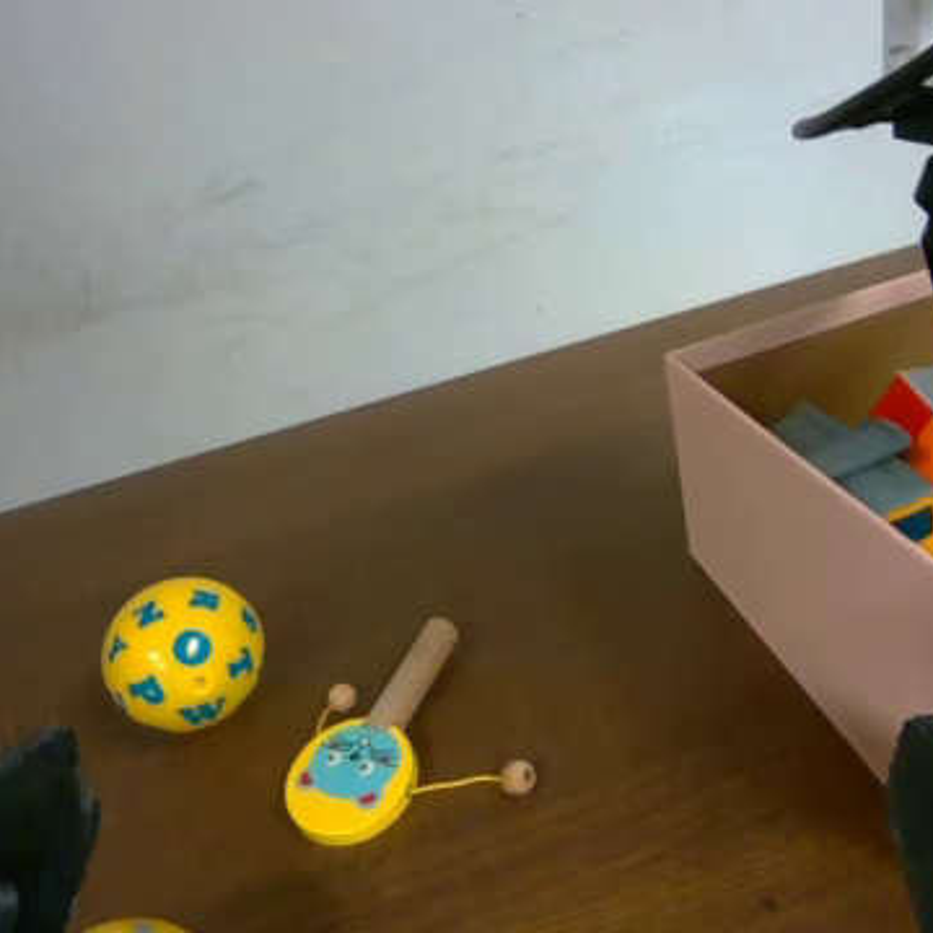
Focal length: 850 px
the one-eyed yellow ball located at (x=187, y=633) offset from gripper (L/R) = Left: 0.122 metres
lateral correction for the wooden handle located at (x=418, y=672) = Left: 0.032 metres
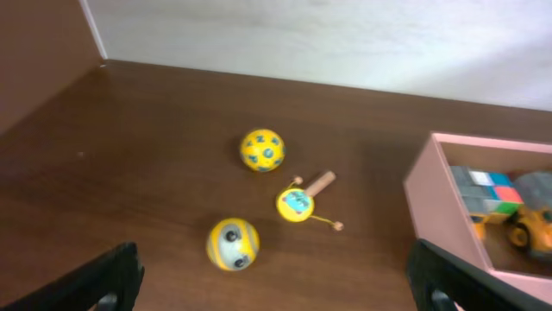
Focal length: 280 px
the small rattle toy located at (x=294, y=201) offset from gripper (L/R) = Right: 0.026 metres
